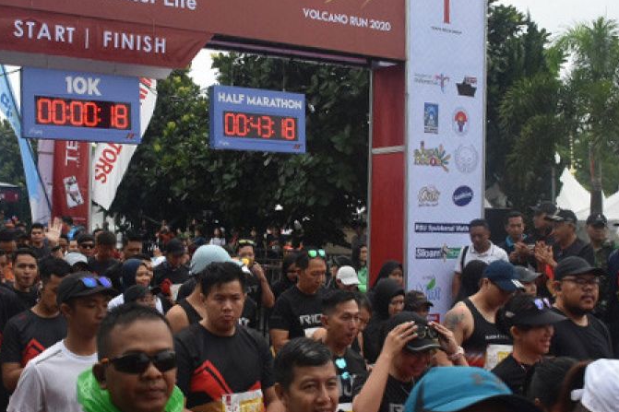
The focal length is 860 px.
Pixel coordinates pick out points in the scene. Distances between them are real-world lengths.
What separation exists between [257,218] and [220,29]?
922 centimetres

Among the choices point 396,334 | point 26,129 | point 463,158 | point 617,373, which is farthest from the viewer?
point 463,158

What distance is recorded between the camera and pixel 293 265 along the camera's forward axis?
8283 mm

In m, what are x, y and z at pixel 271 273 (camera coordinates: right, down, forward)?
(-0.76, 1.35, 17.23)

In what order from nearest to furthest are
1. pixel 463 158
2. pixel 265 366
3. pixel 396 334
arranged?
pixel 396 334
pixel 265 366
pixel 463 158

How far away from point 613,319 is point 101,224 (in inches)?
785

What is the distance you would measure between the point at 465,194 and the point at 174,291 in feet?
16.6

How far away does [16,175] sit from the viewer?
192 ft

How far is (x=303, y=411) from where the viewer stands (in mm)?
3192

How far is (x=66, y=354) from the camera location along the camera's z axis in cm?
427

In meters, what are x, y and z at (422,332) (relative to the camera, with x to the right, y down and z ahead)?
(0.55, 0.62, 4.20)

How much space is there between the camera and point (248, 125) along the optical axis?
1209 centimetres

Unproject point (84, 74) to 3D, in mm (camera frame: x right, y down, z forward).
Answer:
(-2733, -1595, 10568)

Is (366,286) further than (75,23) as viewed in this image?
Yes

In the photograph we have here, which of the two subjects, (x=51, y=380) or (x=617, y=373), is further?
(x=51, y=380)

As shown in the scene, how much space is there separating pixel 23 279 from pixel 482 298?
4.01 meters

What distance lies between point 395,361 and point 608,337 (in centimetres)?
196

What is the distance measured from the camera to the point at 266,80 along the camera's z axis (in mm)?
19495

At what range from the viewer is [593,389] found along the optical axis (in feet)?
8.38

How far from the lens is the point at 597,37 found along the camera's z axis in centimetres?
2638

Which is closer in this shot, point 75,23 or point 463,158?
point 75,23

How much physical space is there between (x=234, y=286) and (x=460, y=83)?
29.0 feet

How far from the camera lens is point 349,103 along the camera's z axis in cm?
1760
